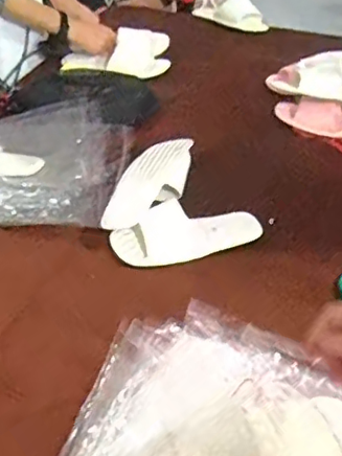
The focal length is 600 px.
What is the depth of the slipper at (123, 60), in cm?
140.5
